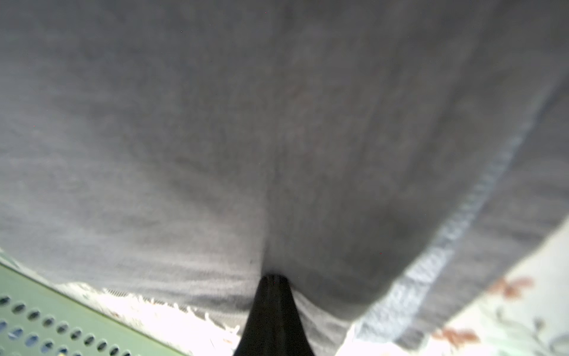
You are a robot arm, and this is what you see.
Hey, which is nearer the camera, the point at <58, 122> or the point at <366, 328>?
The point at <58, 122>
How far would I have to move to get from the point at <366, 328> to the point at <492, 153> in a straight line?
0.104 meters
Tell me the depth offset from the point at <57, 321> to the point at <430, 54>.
-0.171 meters
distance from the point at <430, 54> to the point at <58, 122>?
0.105 meters
